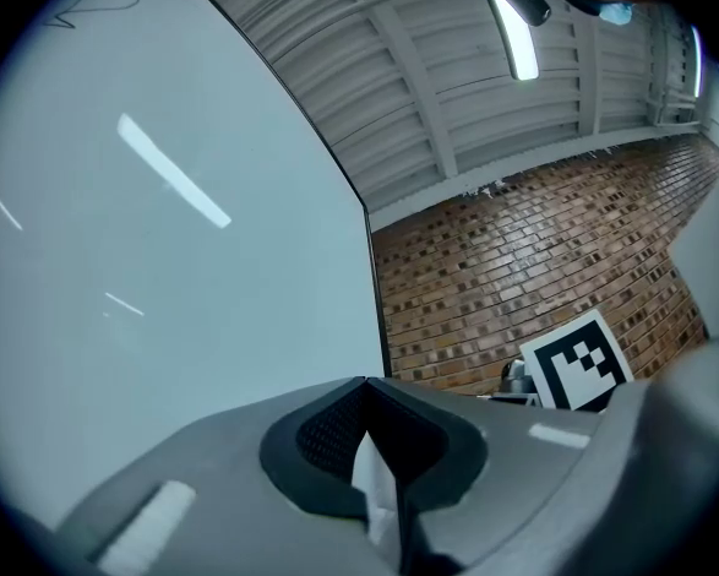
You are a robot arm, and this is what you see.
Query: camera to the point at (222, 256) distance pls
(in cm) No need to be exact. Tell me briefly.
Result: Measured from the camera, the point at (222, 256) is 7 centimeters away.
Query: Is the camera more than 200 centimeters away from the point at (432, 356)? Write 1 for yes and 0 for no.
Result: 0
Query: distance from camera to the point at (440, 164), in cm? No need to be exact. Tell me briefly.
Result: The distance from the camera to the point at (440, 164) is 125 centimeters.
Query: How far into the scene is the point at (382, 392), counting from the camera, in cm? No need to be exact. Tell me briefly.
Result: The camera is separated from the point at (382, 392) by 9 centimeters.
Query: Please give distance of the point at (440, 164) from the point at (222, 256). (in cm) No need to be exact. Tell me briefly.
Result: The real-world distance between the point at (440, 164) and the point at (222, 256) is approximately 169 centimeters.
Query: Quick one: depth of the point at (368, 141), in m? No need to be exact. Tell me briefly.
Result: The camera is separated from the point at (368, 141) by 1.17 meters.
